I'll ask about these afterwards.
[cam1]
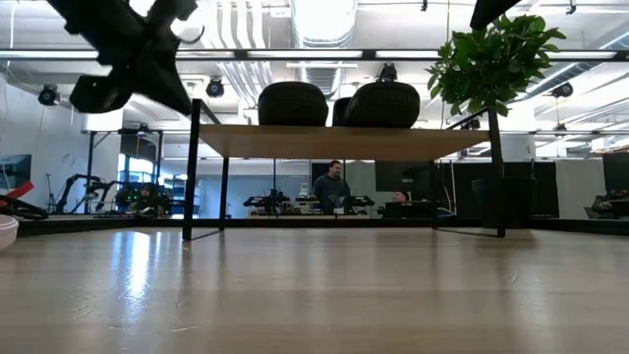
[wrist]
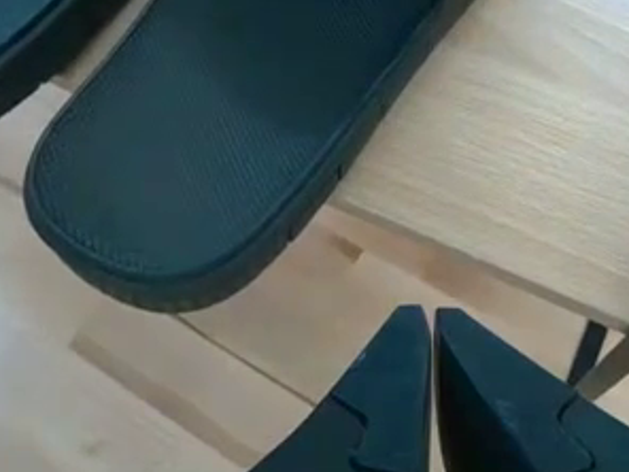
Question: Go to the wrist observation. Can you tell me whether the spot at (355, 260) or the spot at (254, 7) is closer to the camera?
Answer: The spot at (254, 7)

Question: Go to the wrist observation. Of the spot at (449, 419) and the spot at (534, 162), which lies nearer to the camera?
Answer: The spot at (449, 419)

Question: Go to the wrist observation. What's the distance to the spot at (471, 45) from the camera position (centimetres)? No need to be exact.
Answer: Approx. 26 centimeters

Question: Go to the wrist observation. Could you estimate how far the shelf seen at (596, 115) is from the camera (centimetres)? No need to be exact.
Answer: Approx. 24 centimeters

